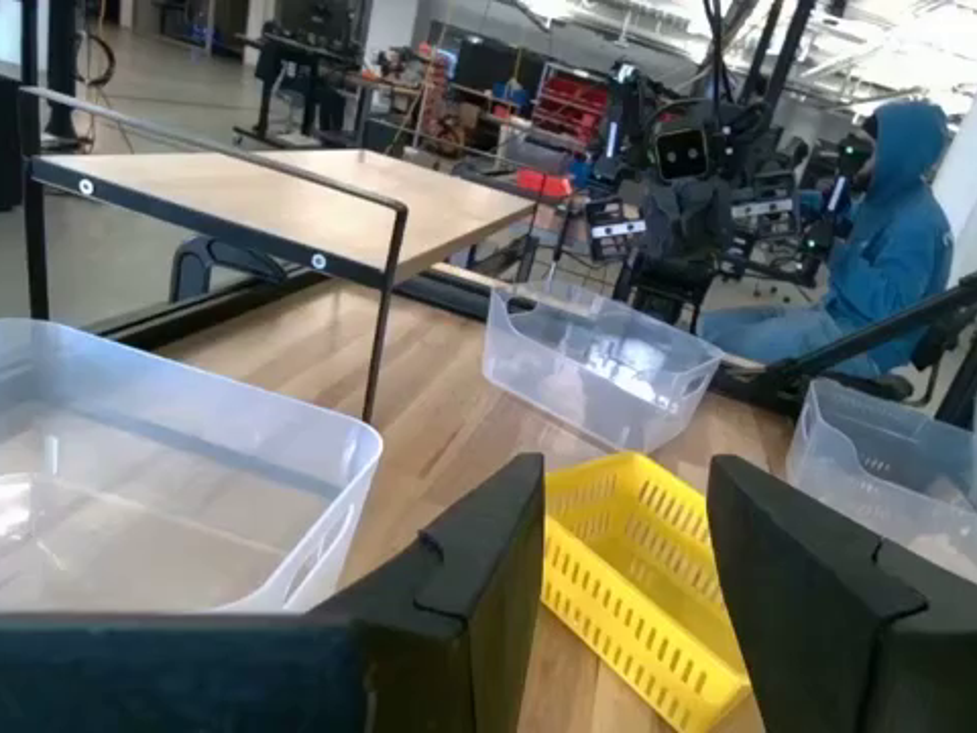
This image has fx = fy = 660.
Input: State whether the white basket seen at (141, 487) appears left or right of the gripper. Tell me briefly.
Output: Left for the white basket seen at (141, 487).
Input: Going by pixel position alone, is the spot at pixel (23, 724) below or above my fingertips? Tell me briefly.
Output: In the image, the spot at pixel (23, 724) is below the fingertips.
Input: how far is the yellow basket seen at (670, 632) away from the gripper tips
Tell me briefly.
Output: roughly 0.207m
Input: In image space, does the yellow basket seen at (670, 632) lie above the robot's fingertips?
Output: No.
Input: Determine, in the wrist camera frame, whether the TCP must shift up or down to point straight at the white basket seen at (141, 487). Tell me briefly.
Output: Head down to aim at the white basket seen at (141, 487).
